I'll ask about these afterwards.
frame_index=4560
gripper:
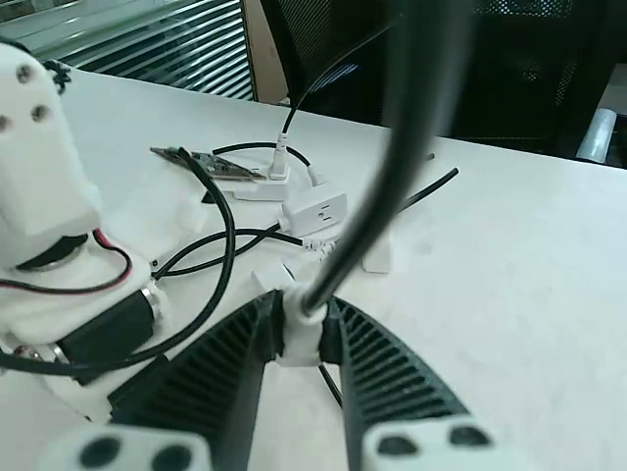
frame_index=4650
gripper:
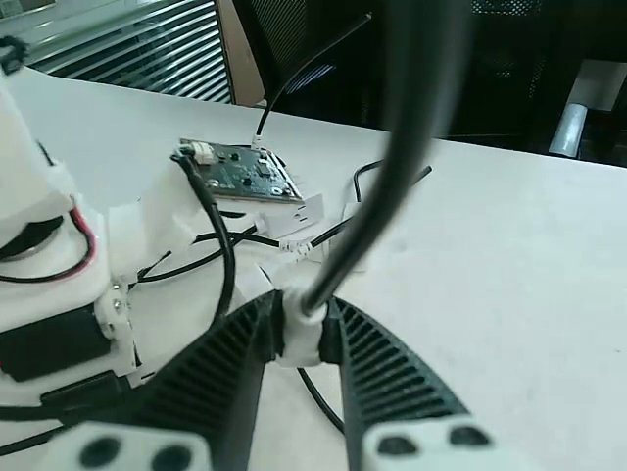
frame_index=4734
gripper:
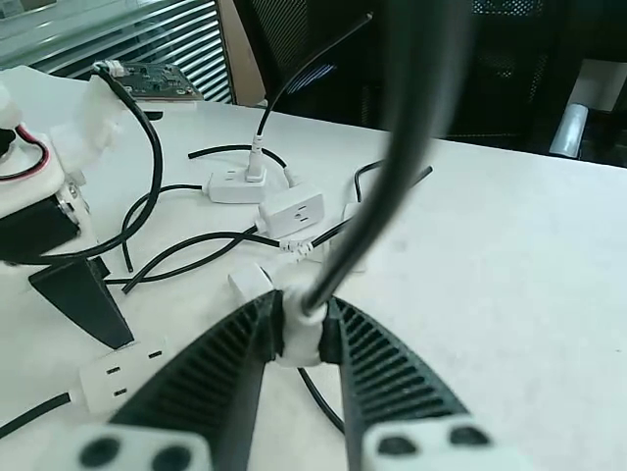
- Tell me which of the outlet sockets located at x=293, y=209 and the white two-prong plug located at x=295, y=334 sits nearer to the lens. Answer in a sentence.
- When the outlet sockets located at x=293, y=209 and the white two-prong plug located at x=295, y=334 are compared by distance to the camera, the closer is the white two-prong plug.
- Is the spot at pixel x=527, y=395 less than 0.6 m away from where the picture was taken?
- Yes
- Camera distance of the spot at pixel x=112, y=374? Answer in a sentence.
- In camera coordinates, the spot at pixel x=112, y=374 has a depth of 0.226 m.
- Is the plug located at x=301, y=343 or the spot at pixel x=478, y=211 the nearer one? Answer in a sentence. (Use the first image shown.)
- In the depth comparison of the plug located at x=301, y=343 and the spot at pixel x=478, y=211, the closer one is the plug located at x=301, y=343.
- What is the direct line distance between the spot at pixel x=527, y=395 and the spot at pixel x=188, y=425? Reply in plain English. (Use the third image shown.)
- Straight-line distance, the spot at pixel x=527, y=395 to the spot at pixel x=188, y=425: 0.220 m.
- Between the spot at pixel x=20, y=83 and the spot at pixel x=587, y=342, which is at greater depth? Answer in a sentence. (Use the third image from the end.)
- Of the two, the spot at pixel x=20, y=83 and the spot at pixel x=587, y=342, the farther is the spot at pixel x=587, y=342.
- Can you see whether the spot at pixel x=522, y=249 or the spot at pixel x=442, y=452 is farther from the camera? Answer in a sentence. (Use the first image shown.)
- Between the spot at pixel x=522, y=249 and the spot at pixel x=442, y=452, the greater distance from the camera belongs to the spot at pixel x=522, y=249.
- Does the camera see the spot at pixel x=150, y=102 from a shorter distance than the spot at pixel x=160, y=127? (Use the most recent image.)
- Yes
